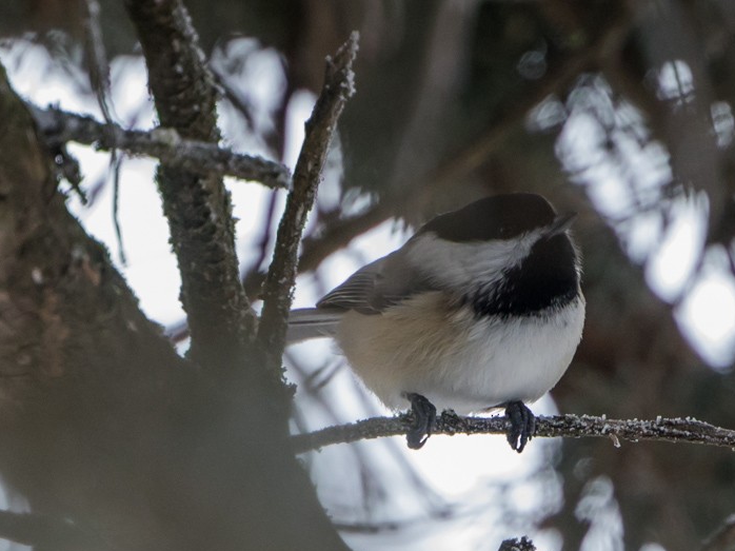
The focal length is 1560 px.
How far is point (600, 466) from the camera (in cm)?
51.9
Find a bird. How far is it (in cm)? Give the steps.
Position in the image: (461, 315)
Opposite edges: (289, 342), (579, 267)
Apparent size = sqrt((579 - 289)^2 + (342 - 267)^2) = 300 px
Real size: about 8.5 cm
Distance from the camera = focal length * real size / apparent size = 1560 * 8.5 / 300 = 44.2 cm
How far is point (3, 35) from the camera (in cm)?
45.9
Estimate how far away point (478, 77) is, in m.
0.498
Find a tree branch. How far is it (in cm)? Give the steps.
Position in the image: (302, 202)
Opposite edges: (267, 373), (356, 32)
Apparent size = sqrt((356 - 267)^2 + (373 - 32)^2) = 352 px
Real size: about 7.7 cm
Distance from the camera = focal length * real size / apparent size = 1560 * 7.7 / 352 = 34.1 cm
